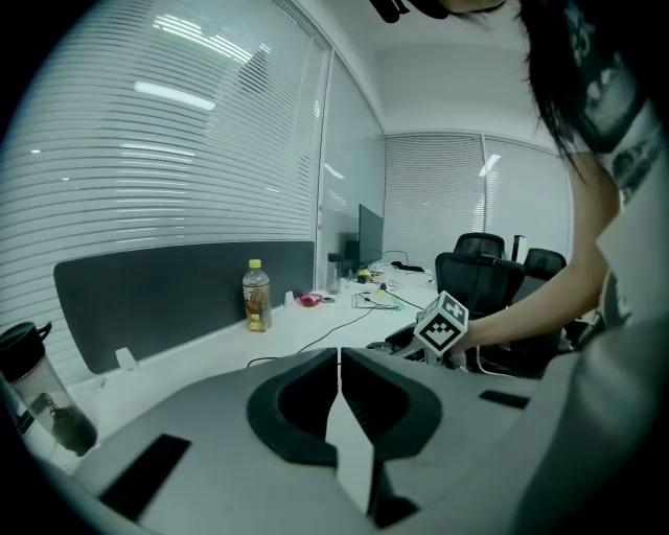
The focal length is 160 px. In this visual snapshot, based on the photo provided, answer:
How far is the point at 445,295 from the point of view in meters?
0.254

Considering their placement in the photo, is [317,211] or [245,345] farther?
[317,211]

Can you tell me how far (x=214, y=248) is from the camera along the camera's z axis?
347 mm

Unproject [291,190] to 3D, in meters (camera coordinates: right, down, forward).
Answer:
(-0.181, -0.315, 0.593)

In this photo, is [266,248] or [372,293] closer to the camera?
[266,248]

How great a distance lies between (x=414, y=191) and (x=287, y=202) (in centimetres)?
161.6

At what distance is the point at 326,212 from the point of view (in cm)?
81.3

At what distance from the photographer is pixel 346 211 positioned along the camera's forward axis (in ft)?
3.292

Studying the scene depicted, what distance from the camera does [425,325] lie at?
0.768 ft

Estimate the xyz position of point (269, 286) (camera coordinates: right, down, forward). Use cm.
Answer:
(-18.8, 5.4, 42.6)

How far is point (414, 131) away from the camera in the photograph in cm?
141.6

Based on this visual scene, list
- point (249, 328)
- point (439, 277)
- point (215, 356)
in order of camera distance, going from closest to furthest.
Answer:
1. point (215, 356)
2. point (249, 328)
3. point (439, 277)

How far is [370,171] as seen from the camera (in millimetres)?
1299

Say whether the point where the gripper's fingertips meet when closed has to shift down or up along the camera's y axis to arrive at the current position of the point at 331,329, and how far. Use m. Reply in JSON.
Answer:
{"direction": "down", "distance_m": 0.140}

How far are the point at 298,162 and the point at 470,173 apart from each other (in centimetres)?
185.7

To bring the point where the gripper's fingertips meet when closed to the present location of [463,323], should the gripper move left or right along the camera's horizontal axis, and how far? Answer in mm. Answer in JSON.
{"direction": "right", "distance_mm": 202}

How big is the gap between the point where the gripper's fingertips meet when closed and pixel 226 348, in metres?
0.390

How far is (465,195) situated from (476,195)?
0.120 m

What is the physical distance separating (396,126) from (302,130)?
5.593ft

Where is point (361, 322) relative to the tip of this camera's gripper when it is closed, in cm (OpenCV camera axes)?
(8.0, 13.6, 41.4)

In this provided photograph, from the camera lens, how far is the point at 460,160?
127.4 cm

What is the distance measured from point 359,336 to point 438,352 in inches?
9.77

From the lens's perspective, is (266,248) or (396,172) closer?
(266,248)

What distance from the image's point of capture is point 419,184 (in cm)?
155.9

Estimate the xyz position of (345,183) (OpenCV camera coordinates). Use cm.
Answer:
(6.3, -54.3, 93.9)

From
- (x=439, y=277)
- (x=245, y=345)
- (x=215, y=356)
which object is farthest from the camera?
(x=439, y=277)

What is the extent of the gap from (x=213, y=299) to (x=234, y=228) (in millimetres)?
217
